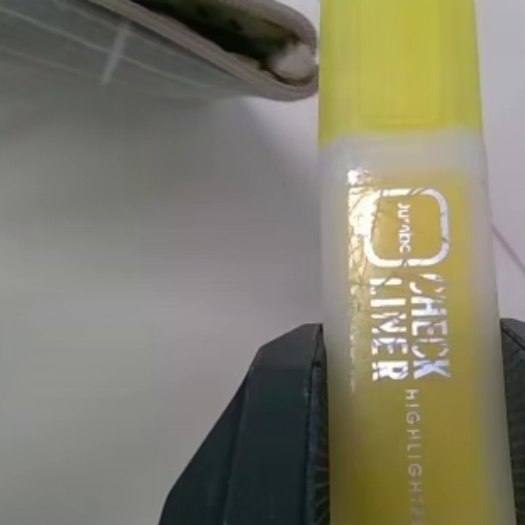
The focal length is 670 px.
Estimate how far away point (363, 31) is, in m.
0.10
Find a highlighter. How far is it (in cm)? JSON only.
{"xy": [403, 337], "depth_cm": 8.6}
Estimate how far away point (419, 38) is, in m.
0.10
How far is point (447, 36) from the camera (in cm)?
9.9
